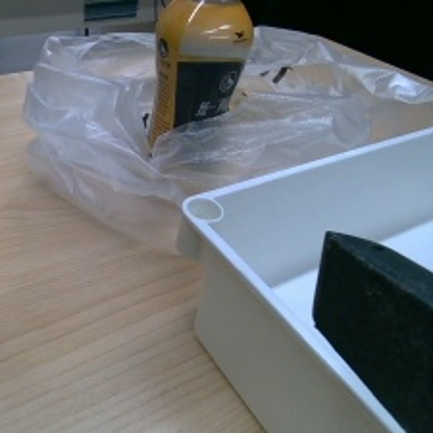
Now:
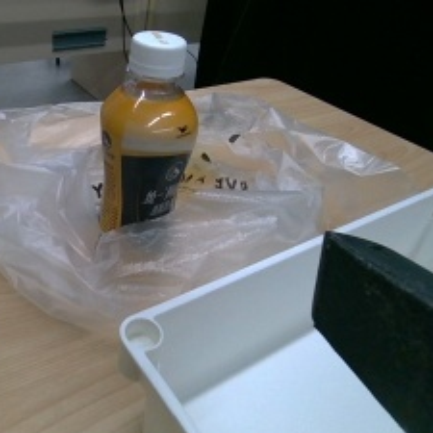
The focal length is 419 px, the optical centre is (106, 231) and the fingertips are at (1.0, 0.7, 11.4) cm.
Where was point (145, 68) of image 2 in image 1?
out of view
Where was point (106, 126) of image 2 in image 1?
[164, 34]
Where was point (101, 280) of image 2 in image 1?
[161, 167]
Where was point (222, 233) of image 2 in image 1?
[279, 130]
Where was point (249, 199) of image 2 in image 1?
[304, 99]
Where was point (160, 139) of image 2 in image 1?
[216, 45]
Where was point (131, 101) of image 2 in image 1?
[190, 7]
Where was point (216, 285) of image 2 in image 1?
[275, 176]
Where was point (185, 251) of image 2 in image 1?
[243, 144]
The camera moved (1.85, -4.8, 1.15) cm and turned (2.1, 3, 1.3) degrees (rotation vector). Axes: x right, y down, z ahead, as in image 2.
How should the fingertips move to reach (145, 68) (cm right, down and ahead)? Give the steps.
Same point in image 1: out of view, so can't triangulate
Depth ≈ 21.8 cm
Right of the camera = (x − centre x) × depth / focal length = (145 − 106) × 21.8 / 419 = 2.0 cm
Down from the camera = (y − centre y) × depth / focal length = (68 − 231) × 21.8 / 419 = -8.5 cm
Offset = (right, down, depth) − fingertips = (2.0, -8.5, 21.8) − (1.0, 0.7, 11.4) = (1.0, -9.2, 10.4) cm
If I closed now, would that point be between the fingertips? no
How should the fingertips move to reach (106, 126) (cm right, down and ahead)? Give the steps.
Same point in image 1: (164, 34)
Lens distortion: small
With the camera's turn undone = (164, 34) rotated by (-2.1, -3, -1.3) degrees = (137, 52)
Parallax in y = 52 − 126 = -74 px
Pixels from centre = 52 − 231 = -179 px
Depth = (focal length × move down − pixels from centre × move ahead) / parallax = (419 × (-4.8) − (-179) × 1.15) / (-74) = (-2011.2 − (-205.85)) / (-74) = -1805.35 / (-74) = 24.4 cm
Right of the camera = (x − centre x) × depth / focal length = (106 − 106) × 24.4 / 419 = 0.0 cm
Down from the camera = (y − centre y) × depth / focal length = (126 − 231) × 24.4 / 419 = -6.1 cm
Offset = (right, down, depth) − fingertips = (0.0, -6.1, 24.4) − (1.0, 0.7, 11.4) = (-1.0, -6.8, 13.0) cm
If I closed now, would that point be between the fingertips? no
